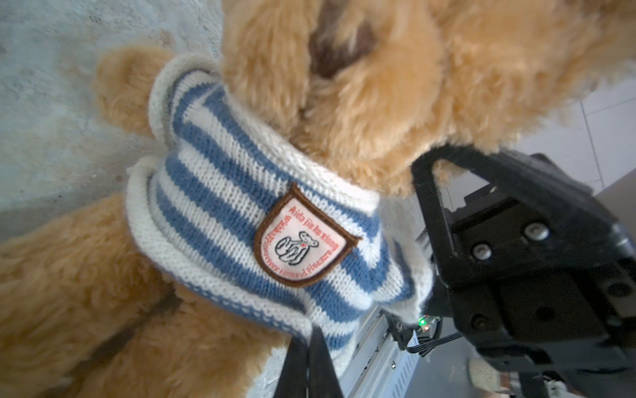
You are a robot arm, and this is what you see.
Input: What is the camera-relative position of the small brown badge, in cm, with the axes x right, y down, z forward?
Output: (-0.2, 1.1, 8.1)
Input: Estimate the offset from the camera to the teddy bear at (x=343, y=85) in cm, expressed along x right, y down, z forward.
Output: (1.0, -3.4, 6.4)
